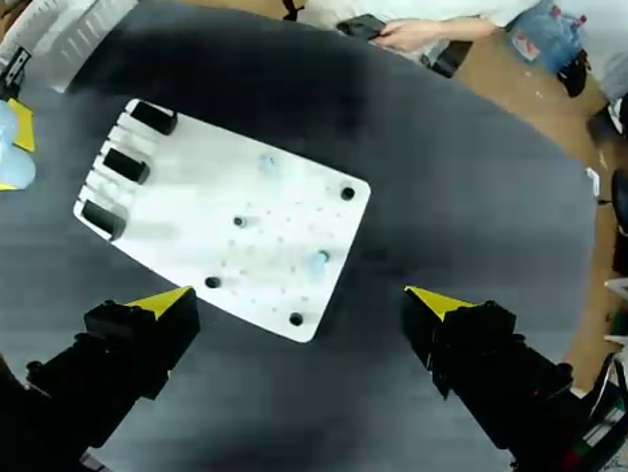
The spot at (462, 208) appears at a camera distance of 275 millimeters.
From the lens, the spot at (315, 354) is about 251 millimeters away.
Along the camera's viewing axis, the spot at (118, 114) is 269 millimeters out.
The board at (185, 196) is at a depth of 255 millimeters.
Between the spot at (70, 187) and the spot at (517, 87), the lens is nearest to the spot at (70, 187).
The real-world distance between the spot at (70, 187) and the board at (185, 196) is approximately 180 millimeters.
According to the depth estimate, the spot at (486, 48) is 1231 millimeters from the camera.
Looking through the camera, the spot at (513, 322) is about 67 millimeters away.
